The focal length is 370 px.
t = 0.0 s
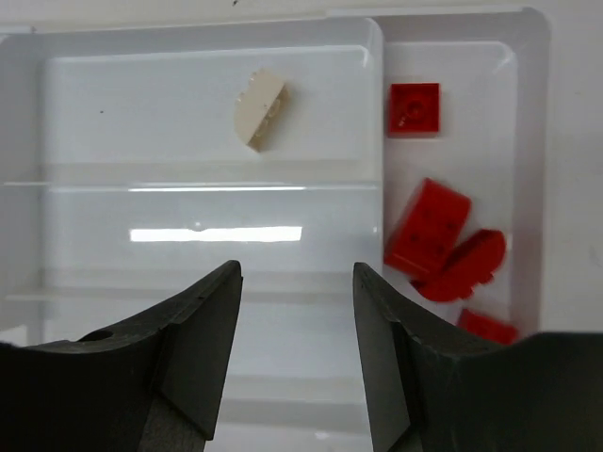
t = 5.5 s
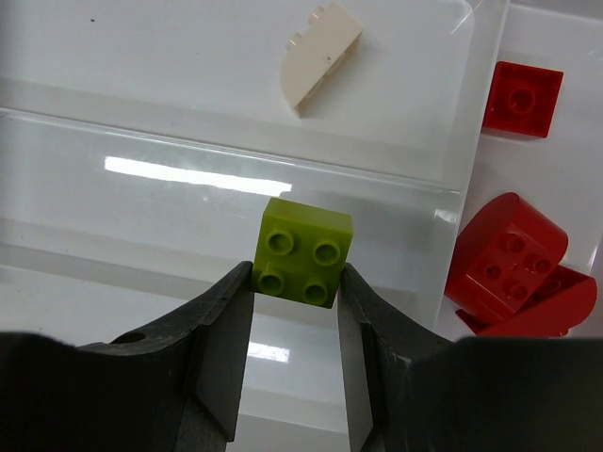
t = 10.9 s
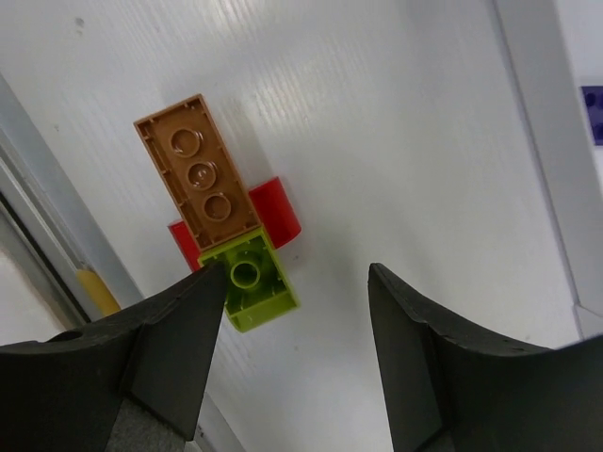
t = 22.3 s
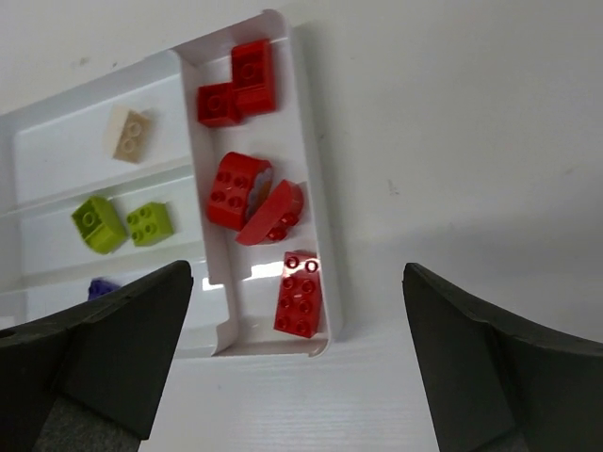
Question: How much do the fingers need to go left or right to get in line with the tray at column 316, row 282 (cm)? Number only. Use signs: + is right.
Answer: +1.0

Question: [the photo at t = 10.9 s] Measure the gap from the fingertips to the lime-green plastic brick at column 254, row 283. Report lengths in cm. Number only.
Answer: 2.8

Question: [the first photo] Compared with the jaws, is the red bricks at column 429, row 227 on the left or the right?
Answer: right

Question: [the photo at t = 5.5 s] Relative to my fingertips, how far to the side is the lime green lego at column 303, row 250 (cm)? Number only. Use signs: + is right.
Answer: +0.4

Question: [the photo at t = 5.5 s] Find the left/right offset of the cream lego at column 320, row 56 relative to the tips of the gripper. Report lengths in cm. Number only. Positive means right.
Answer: +1.0

